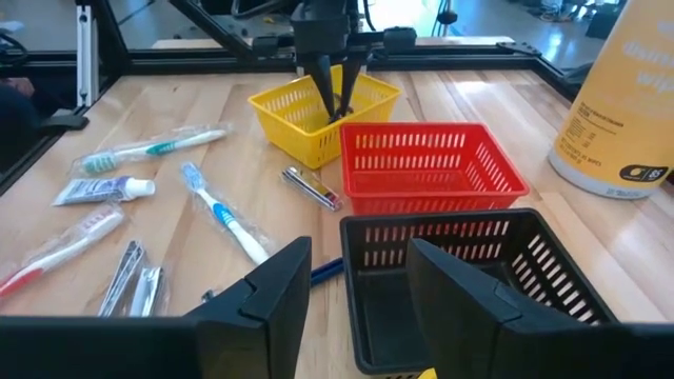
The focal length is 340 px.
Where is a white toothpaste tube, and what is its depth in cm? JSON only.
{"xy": [122, 188], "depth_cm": 33.9}
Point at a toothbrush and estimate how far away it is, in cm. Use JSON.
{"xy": [101, 162], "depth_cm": 37.9}
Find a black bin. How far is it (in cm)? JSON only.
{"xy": [503, 240], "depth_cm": 26.6}
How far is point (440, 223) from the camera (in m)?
0.254
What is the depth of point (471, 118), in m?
0.482
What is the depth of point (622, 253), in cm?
30.3
